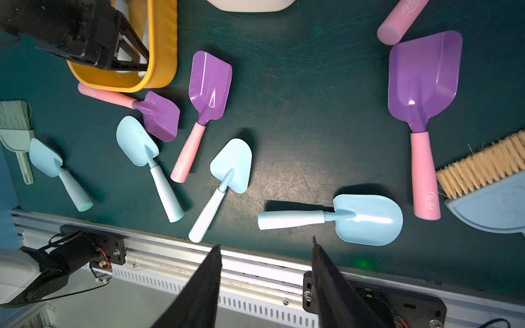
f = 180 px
Input: fingertips to the brushed metal rail near <256, 266> under 60 cm?
Output: yes
Input: Is the purple shovel near <420, 93> on the left or right of the gripper as seen in the photo?
Output: right
Input: What is the depth value of the light blue shovel near <355, 219> in centimeters?
Output: 26.9 cm
Input: With 9 cm more along my pointing direction, would I still be short of the purple shovel near <420, 93>?
Output: yes
Input: How far do I need to slide sideways to line up with the light blue shovel near <355, 219> in centimeters?
Output: 13.4 cm right
